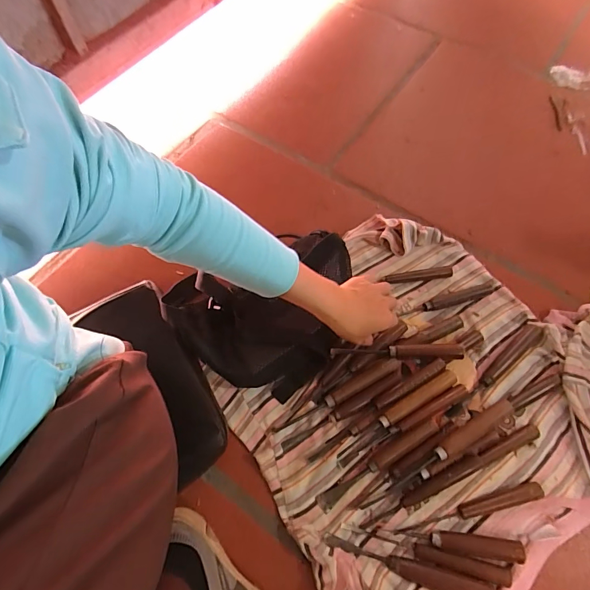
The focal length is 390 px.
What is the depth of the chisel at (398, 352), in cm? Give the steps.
Edges: (331, 351), (464, 351)
Real size ≈ 18.6 cm
Size in the image = 464 - 331 = 133 px
Distance = focal length × real size / size in the image = 390 × 18.6 / 133 = 54.5 cm
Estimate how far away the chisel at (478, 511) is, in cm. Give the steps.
Edges: (397, 533), (542, 487)
Real size ≈ 18.5 cm
Size in the image = √((542 - 397)² + (533 - 487)²) = 152 px
Distance = focal length × real size / size in the image = 390 × 18.5 / 152 = 47.5 cm
